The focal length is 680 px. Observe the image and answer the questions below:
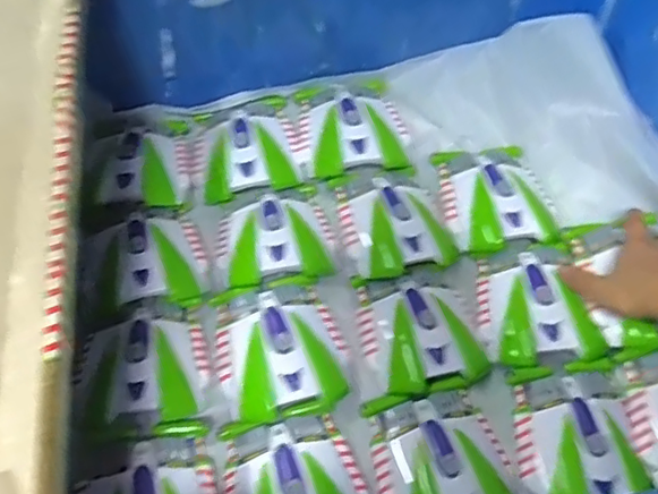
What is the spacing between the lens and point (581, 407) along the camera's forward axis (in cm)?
52.4

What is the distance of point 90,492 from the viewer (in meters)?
0.494

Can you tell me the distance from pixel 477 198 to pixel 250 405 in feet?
0.899

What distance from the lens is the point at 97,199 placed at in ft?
1.998

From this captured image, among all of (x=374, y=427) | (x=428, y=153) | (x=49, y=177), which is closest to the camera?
(x=49, y=177)

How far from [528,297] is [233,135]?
317mm

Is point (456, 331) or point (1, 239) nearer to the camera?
point (1, 239)

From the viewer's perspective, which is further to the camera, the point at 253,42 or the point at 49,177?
the point at 253,42

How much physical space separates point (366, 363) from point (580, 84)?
1.106ft

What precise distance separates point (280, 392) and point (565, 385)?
223mm

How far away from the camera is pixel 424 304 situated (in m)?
0.573

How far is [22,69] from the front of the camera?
39.4 centimetres

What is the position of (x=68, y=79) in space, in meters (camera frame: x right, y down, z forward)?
(-0.153, -0.098, 0.400)

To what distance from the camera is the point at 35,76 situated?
1.292 ft

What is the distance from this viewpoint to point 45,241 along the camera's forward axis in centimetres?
34.4

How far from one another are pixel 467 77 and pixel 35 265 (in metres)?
0.482

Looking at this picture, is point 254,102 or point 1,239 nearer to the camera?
point 1,239

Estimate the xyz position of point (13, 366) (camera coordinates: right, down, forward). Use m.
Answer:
(-0.144, 0.054, 0.310)

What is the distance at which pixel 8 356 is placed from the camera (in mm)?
313

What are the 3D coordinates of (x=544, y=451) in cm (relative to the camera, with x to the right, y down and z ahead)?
(16.2, 15.4, 51.1)

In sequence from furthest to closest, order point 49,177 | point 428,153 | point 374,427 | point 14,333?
point 428,153 > point 374,427 > point 49,177 > point 14,333

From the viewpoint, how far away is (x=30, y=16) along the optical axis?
1.356 ft

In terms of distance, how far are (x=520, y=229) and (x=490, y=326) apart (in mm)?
94
